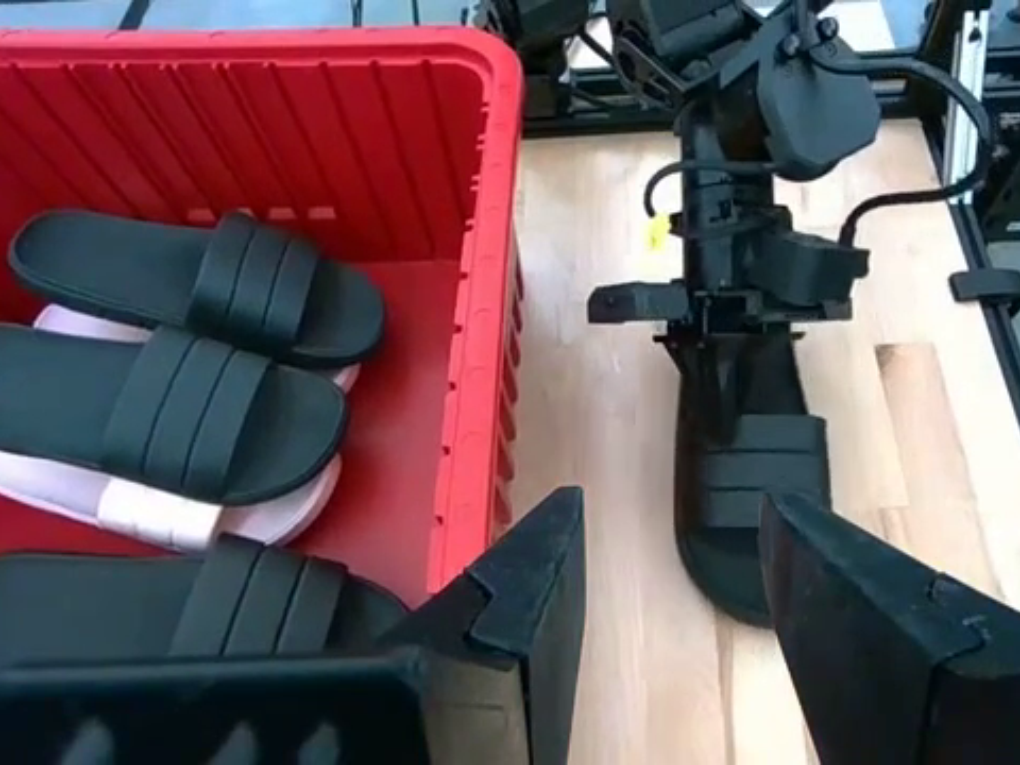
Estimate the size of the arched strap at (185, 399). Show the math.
Actual span ≈ 9.1 cm
Opposite edges: (155, 484), (207, 341)
Span in pixels = sqrt((207 - 155)^2 + (484 - 341)^2) = 152 px
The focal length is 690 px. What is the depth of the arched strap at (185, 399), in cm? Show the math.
Depth = focal length * actual span / span in pixels = 690 * 9.1 / 152 = 41.3 cm
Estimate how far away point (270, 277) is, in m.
0.46
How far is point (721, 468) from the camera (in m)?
0.43
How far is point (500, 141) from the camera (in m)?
0.38
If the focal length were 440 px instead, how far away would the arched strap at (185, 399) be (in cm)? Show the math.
Depth = focal length * actual span / span in pixels = 440 * 9.1 / 152 = 26.3 cm
